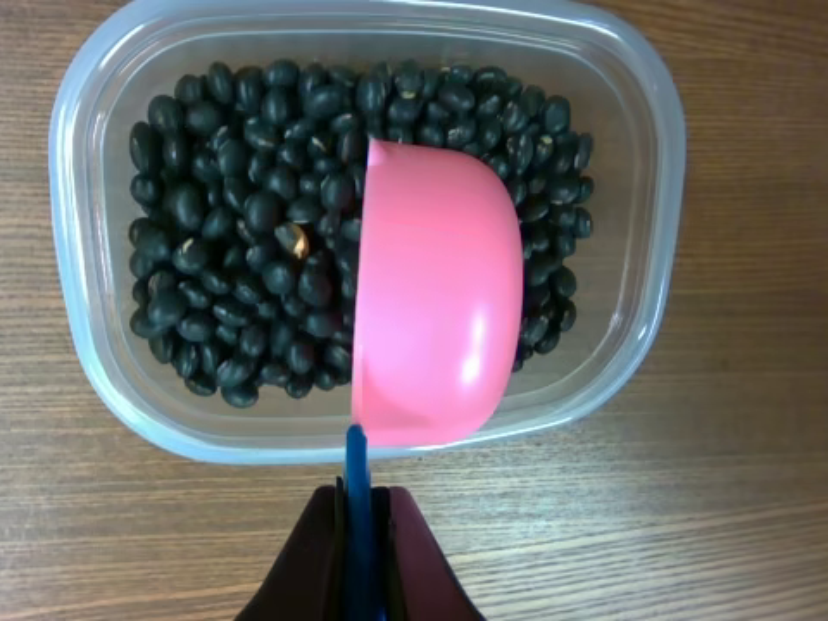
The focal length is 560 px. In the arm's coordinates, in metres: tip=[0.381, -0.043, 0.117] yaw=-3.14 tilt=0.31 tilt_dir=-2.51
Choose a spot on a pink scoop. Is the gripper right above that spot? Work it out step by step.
Pink scoop: pixel (440, 273)
Spot straight below the gripper: (304, 377)
Offset right in the picture ≈ 0.022 m
Offset up in the picture ≈ 0.036 m
Picture right, in the arm's axes = (cos(yaw), sin(yaw)) = (cos(-3.14), sin(-3.14)) = (-1.000, -0.002)
Picture up, in the arm's axes = (-sin(yaw), cos(yaw)) = (0.002, -1.000)
Move = offset right · picture right + offset up · picture up = 0.022 · (-1.000, -0.002) + 0.036 · (0.002, -1.000) = (-0.022, -0.036) m
New position = tip + move = (0.381, -0.043) + (-0.022, -0.036) = (0.359, -0.079) m
Length of the move = √((-0.022)² + (-0.036)²) = 0.042 m
Lined up (within 0.02 m)? 0.042 ≥ 0.02, so no
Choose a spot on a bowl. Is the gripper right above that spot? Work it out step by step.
Bowl: pixel (563, 43)
Spot straight below the gripper: (304, 377)
Offset right in the picture ≈ 0.066 m
Offset up in the picture ≈ 0.088 m
Picture right, in the arm's axes = (cos(yaw), sin(yaw)) = (cos(-3.14), sin(-3.14)) = (-1.000, -0.002)
Picture up, in the arm's axes = (-sin(yaw), cos(yaw)) = (0.002, -1.000)
Move = offset right · picture right + offset up · picture up = 0.066 · (-1.000, -0.002) + 0.088 · (0.002, -1.000) = (-0.066, -0.088) m
New position = tip + move = (0.381, -0.043) + (-0.066, -0.088) = (0.315, -0.131) m
Length of the move = √((-0.066)² + (-0.088)²) = 0.110 m
Lined up (within 0.02 m)? 0.110 ≥ 0.02, so no
